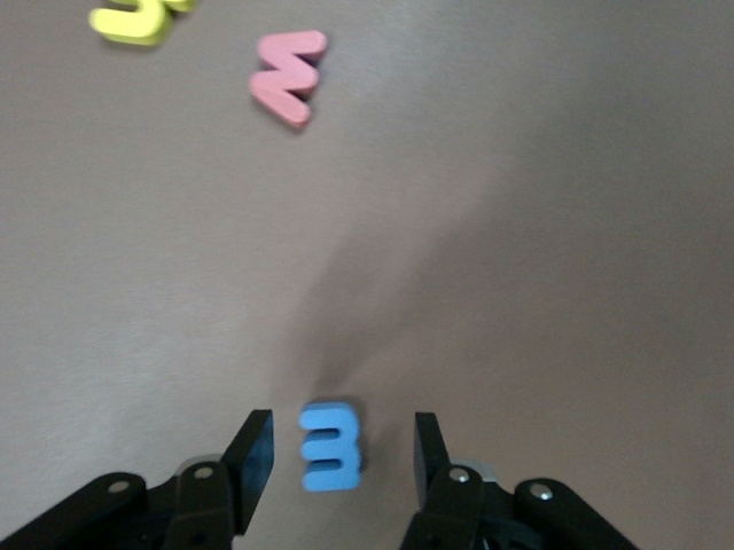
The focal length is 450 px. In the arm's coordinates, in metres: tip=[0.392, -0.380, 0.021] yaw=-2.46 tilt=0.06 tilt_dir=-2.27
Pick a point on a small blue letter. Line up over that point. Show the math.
Small blue letter: at (330, 444)
Going straight down, the gripper lands at: (343, 423)
Gap right in the picture ~ -0.005 m
Gap up in the picture ~ -0.009 m
Picture right, in the arm's axes = (cos(yaw), sin(yaw)) = (cos(-2.46), sin(-2.46)) = (-0.777, -0.630)
Picture up, in the arm's axes = (-sin(yaw), cos(yaw)) = (0.630, -0.777)
Move = gap right * picture right + gap up * picture up = -0.005 * (-0.777, -0.630) + (-0.009) * (0.630, -0.777) = (-0.002, 0.010) m
New position = tip + move = (0.392, -0.380) + (-0.002, 0.010) = (0.390, -0.370) m
Distance to move = sqrt((-0.002)**2 + 0.010**2) = 0.010 m
Lined up before the move (within 0.02 m)? 0.010 < 0.02, so yes
